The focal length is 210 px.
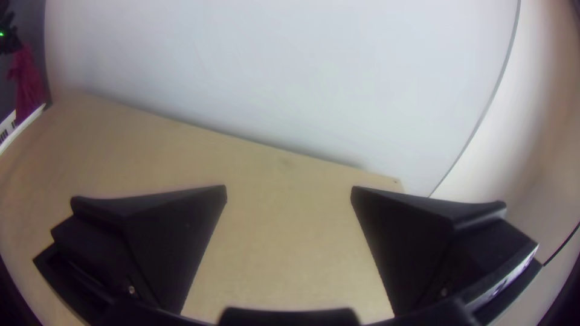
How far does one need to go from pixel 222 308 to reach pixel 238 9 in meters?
0.587

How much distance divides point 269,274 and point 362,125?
45.6 centimetres

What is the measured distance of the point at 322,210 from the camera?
372 mm

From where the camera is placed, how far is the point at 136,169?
32.8 centimetres

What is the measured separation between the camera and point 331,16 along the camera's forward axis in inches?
16.48

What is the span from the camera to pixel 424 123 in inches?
21.05

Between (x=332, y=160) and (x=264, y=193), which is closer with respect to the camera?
(x=264, y=193)

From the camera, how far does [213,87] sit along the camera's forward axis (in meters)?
0.547

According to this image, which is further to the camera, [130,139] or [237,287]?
[130,139]

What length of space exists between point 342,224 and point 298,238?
0.302 feet

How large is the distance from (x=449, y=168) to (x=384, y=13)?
60.2 cm

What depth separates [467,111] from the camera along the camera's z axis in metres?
0.486

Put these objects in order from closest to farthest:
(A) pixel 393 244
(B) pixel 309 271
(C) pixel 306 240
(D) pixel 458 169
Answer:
(A) pixel 393 244 < (B) pixel 309 271 < (C) pixel 306 240 < (D) pixel 458 169

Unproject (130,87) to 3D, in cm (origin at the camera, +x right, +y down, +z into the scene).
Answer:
(-57.8, -18.5, 56.7)

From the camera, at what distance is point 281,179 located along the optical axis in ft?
1.363

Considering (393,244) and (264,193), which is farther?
(264,193)

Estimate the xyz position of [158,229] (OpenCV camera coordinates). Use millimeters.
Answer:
(-42, 29, 51)

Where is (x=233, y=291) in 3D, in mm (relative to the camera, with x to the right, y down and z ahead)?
(-77, 207, 215)

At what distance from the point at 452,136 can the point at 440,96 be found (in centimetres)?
17.1

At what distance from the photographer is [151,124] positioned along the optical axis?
1.481 feet

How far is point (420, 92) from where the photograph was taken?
0.485 meters

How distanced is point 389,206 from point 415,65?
52.3cm

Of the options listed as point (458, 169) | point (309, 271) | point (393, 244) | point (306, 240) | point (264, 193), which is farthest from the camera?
point (458, 169)
